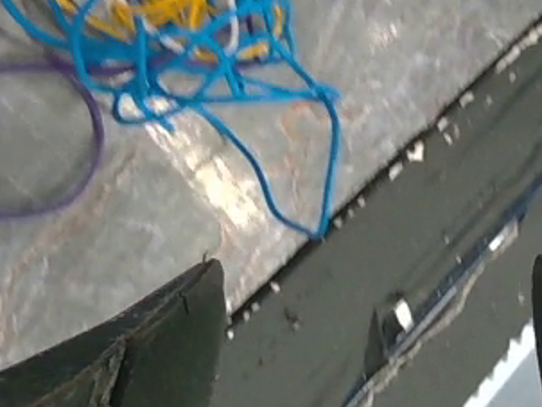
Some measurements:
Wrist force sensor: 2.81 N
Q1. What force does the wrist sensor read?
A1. 2.81 N

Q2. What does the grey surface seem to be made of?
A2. Polished stone or stone-look tile

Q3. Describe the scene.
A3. A tangle of blue, yellow, white and purple cord lies on a shiny grey, marbled surface. Beside it, a dark strip scattered with small pale crumbs runs diagonally across the view. Dark gripper parts show at the lower left and right edges.

Q4. Less than 50 cm from the camera: is that where the point at [465, 225] is?
A4. Yep.

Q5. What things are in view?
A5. There are tangled colored cords, a marbled grey surface, a dark strip with pale crumbs, and dark gripper parts.

